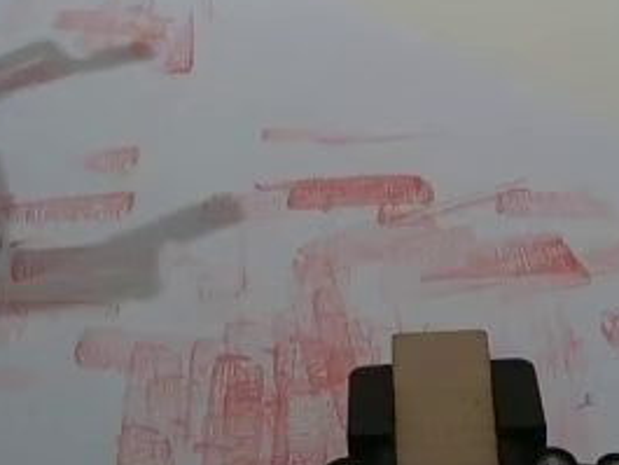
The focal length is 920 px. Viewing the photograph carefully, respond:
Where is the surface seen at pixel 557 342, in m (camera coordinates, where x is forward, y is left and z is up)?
(0.233, -0.063, -0.028)

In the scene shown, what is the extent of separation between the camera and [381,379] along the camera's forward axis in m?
0.161

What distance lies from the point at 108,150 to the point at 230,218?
5.0cm

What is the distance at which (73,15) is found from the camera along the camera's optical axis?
1.130ft

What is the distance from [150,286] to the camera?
0.828 ft

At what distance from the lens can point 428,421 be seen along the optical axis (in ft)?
0.502

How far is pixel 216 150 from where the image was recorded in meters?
0.289

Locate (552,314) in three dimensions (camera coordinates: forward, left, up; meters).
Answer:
(0.240, -0.064, -0.022)

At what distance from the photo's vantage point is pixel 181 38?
0.332 metres

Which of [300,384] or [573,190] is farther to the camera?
[573,190]

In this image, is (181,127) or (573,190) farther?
(181,127)

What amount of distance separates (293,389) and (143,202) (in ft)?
0.261

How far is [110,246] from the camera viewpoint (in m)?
0.263

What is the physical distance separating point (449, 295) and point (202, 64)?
0.130m

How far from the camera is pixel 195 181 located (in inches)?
11.03

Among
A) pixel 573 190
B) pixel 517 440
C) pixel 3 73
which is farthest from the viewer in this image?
pixel 3 73

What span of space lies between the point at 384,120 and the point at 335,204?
42 millimetres

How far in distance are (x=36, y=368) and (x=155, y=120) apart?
0.314 ft

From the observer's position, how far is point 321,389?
0.745 ft

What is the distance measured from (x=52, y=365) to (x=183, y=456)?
0.043 m

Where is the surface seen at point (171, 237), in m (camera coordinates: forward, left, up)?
(0.264, 0.038, -0.001)

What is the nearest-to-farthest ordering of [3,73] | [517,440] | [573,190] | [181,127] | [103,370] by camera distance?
[517,440], [103,370], [573,190], [181,127], [3,73]

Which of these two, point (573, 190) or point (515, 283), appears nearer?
point (515, 283)
